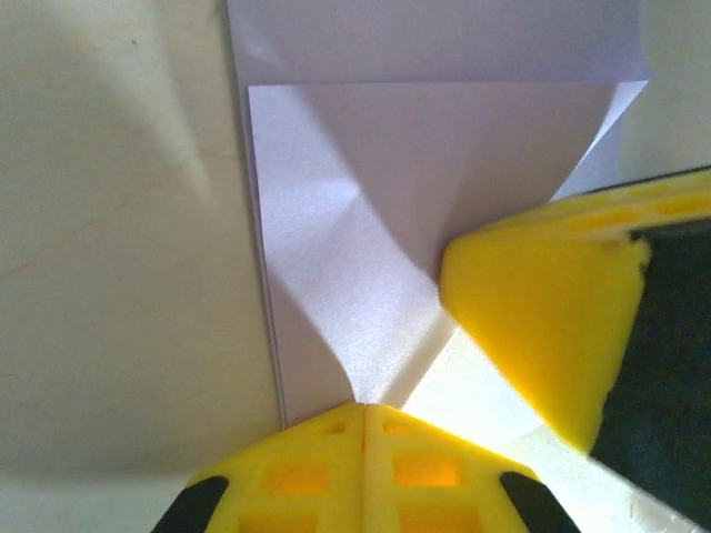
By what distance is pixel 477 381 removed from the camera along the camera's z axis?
0.366 ft

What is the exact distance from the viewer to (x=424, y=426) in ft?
0.259

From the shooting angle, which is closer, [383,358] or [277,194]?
[277,194]

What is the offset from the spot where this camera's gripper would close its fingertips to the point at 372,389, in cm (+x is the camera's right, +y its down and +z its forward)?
(0.2, -0.8, 0.1)

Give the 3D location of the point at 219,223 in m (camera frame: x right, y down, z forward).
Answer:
(-0.021, -0.007, 0.068)

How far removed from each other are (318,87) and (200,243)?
0.031m

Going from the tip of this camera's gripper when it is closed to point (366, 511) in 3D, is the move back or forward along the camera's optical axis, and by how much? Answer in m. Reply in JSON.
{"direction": "back", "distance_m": 0.039}

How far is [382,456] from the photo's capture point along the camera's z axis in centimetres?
6.8

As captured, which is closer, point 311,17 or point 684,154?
point 311,17

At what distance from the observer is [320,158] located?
7.3cm

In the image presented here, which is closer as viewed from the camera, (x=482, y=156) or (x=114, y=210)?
(x=114, y=210)

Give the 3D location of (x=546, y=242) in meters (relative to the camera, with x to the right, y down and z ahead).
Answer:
(0.029, -0.003, 0.065)

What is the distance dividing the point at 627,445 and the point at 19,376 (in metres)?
0.087

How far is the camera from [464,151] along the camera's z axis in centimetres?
8.8

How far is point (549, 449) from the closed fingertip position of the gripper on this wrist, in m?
0.080

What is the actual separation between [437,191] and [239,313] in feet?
0.147

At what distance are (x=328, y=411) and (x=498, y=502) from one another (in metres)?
0.039

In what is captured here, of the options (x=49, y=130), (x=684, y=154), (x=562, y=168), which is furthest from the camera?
(x=684, y=154)

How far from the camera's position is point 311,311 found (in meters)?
0.081

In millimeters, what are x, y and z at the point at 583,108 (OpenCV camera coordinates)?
(54, -37, 102)

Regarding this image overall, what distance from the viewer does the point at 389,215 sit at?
0.084 m

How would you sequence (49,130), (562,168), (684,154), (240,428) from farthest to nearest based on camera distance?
(684,154) > (562,168) > (240,428) > (49,130)

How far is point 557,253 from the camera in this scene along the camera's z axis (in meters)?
0.064

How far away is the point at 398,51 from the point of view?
7.5 cm

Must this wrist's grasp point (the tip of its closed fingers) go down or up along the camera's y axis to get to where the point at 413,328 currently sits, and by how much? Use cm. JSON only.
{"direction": "up", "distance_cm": 2.1}

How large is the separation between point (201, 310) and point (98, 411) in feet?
0.071

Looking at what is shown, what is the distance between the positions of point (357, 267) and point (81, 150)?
0.155 feet
